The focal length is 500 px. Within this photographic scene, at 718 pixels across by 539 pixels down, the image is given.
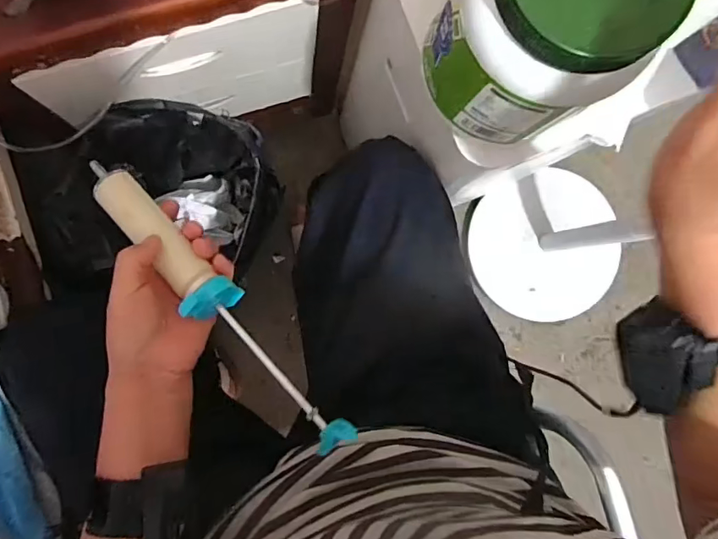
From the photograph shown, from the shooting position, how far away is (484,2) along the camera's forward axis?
0.331 meters

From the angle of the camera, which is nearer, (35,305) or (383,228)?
(383,228)

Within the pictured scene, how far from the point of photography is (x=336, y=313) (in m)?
0.519

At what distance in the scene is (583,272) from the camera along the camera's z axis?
2.985 ft

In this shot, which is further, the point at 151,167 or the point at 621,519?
the point at 151,167

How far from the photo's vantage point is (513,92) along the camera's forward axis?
35.3cm

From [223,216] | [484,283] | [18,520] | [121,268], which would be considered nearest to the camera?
[121,268]

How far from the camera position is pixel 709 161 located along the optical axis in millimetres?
266

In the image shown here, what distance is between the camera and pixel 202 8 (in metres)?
0.486

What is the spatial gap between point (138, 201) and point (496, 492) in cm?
35.6

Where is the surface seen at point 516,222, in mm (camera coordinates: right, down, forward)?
(282, -87, 946)

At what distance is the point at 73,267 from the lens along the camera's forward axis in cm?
62.8

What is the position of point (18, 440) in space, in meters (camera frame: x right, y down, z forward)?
(-0.359, 0.180, 0.498)

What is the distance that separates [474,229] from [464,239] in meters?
0.025

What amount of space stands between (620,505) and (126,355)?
0.445m

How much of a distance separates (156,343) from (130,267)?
60 mm

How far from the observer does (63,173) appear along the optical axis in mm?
614

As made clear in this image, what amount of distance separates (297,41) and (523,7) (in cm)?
48.1

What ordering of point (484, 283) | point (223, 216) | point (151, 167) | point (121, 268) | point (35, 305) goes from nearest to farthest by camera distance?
point (121, 268) < point (35, 305) < point (151, 167) < point (223, 216) < point (484, 283)

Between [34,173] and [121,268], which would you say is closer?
[121,268]

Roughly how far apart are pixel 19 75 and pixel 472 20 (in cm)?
48.4

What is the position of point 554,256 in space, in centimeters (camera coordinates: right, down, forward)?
(34.1, -2.3, 92.6)

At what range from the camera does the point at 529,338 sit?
0.951m
